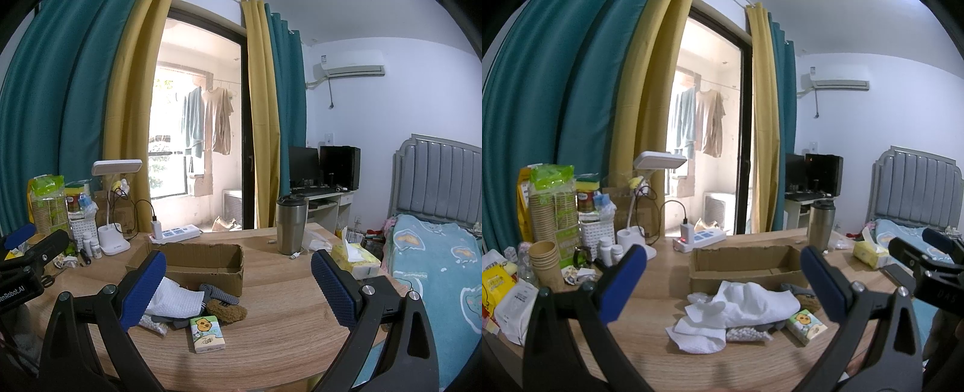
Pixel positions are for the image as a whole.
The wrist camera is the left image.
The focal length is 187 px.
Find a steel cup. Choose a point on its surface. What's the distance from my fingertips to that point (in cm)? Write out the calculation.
Where the fingertips would meet: pixel (240, 248), depth ≈ 12.9 cm
Steel cup: pixel (291, 225), depth ≈ 49.4 cm
Ahead = object depth − fingertip depth = 49.4 − 12.9 = 36.5 cm
Right of the fingertips ≈ 14.5 cm
Down from the fingertips ≈ 4.0 cm
Distance = √(ahead² + right² + down²) = √(36.5² + 14.5² + 4.0²) = 39.5 cm
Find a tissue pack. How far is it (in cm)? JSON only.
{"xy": [208, 333], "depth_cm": 22.7}
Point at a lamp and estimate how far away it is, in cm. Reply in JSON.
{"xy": [113, 241], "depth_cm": 52.0}
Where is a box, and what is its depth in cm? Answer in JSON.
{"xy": [193, 265], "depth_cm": 45.8}
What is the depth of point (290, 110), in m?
1.597
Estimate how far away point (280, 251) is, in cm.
52.9
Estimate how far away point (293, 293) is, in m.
0.348
